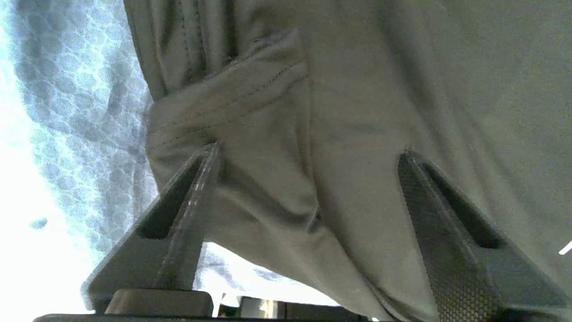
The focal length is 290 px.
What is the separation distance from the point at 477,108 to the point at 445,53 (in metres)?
0.037

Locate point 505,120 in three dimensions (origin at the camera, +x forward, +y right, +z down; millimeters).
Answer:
(158, 120, -25)

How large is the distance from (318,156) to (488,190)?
0.109 m

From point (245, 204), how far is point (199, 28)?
8.7cm

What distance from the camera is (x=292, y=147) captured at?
151mm

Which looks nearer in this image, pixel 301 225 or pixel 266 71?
pixel 266 71

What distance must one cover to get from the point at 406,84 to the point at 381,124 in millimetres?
23

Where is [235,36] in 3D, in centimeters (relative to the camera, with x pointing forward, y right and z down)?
(13.1, -2.3, -5.9)

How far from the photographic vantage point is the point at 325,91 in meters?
0.145

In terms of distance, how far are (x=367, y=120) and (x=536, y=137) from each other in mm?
101

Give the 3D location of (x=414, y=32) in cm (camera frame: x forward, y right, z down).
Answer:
(13.4, 5.9, -6.2)

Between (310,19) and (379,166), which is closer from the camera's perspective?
(310,19)

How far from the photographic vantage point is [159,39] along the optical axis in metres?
0.126

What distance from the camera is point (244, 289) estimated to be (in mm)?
199

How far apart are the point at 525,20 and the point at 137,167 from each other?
8.12 inches

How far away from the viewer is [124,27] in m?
0.125

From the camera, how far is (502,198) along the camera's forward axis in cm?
18.0

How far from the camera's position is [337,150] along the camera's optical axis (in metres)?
0.158

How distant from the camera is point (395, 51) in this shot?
5.45 inches

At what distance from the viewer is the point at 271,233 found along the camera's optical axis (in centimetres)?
16.6
